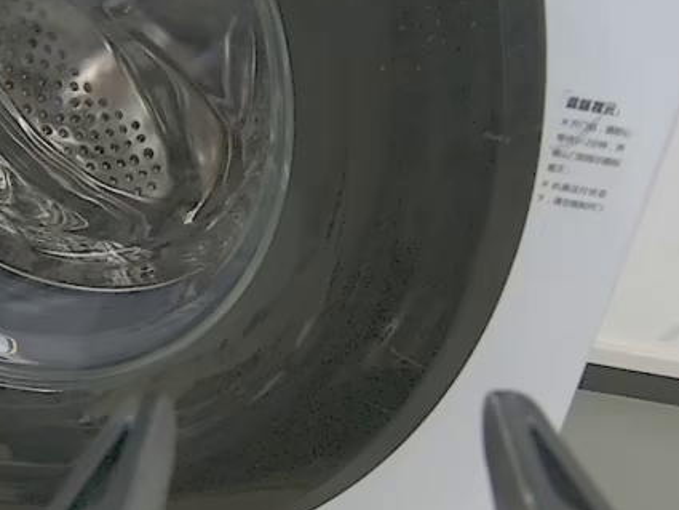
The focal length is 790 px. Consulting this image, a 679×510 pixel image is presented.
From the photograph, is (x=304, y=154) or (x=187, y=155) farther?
(x=187, y=155)

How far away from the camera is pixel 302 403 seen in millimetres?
371

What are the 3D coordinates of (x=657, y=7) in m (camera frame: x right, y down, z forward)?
(0.120, -0.093, 0.320)

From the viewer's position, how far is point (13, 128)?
424 mm

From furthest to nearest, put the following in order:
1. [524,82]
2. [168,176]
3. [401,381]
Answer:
1. [168,176]
2. [401,381]
3. [524,82]

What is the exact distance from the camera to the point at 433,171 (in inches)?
12.21

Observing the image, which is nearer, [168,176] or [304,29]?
[304,29]

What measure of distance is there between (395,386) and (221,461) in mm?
107

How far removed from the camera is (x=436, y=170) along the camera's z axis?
0.31 meters

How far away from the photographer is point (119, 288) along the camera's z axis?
0.44 m

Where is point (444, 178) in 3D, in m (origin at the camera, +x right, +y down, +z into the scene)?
(0.039, -0.029, 0.309)

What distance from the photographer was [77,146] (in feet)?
1.39

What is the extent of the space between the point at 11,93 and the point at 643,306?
0.85m

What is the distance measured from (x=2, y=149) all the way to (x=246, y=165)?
0.477ft

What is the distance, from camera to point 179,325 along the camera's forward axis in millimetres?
404

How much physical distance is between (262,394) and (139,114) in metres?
0.15

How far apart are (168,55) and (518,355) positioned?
0.725ft

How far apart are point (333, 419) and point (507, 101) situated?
0.535 ft

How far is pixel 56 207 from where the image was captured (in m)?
0.44

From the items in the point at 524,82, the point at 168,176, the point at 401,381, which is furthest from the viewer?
the point at 168,176

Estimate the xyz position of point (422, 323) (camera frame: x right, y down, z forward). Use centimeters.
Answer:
(3.5, 2.8, 33.5)

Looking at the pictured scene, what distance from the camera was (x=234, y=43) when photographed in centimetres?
36.1

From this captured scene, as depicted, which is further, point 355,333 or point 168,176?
point 168,176
